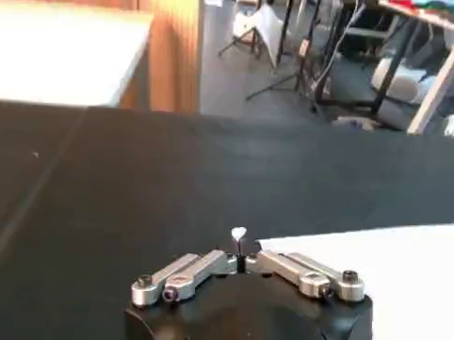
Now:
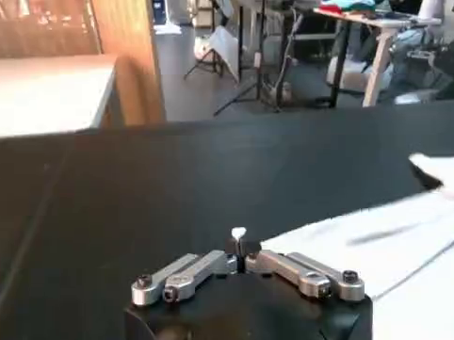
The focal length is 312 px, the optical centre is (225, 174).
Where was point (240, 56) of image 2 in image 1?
[283, 40]
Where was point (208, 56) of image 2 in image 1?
[248, 35]
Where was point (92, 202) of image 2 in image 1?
[88, 228]
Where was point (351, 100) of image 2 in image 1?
[394, 109]
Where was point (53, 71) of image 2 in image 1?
[77, 21]
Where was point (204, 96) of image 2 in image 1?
[238, 77]
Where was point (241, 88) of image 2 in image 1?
[279, 75]
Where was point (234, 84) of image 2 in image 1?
[270, 69]
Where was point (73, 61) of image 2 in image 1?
[104, 14]
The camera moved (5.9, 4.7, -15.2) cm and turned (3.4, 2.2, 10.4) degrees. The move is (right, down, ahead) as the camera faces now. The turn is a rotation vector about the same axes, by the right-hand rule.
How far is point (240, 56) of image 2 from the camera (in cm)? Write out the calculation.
In image 1: (283, 40)
Lens distortion: small
Without the rotation = (283, 40) rotated by (-3.4, -2.2, -10.4) degrees = (247, 55)
Disparity in x = 247 - 240 = 7 px, too small to triangulate
Estimated depth ~ 333.4 cm
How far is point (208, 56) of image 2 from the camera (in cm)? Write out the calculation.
In image 1: (248, 35)
Lens distortion: small
Without the rotation = (248, 35) rotated by (-3.4, -2.2, -10.4) degrees = (212, 56)
Disparity in x = 212 - 208 = 4 px, too small to triangulate
Estimated depth ~ 361.1 cm
